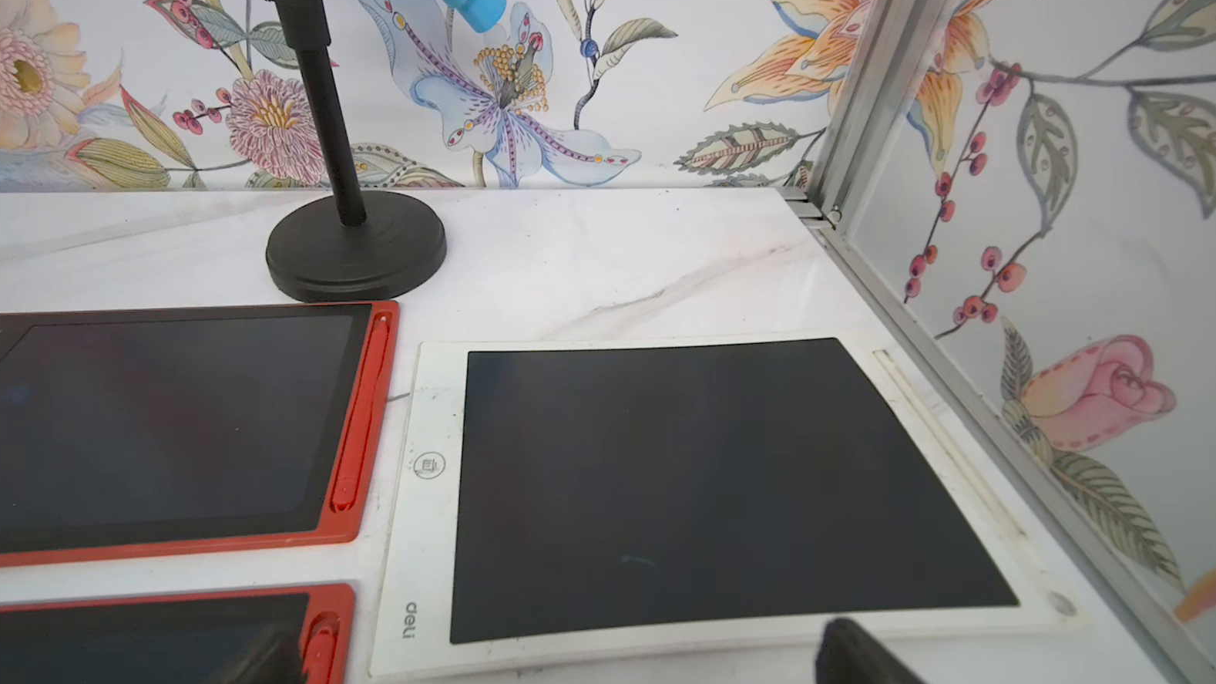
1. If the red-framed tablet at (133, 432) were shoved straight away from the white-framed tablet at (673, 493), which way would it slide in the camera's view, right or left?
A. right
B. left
B
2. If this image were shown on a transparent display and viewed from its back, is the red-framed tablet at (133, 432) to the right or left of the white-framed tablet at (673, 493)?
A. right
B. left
A
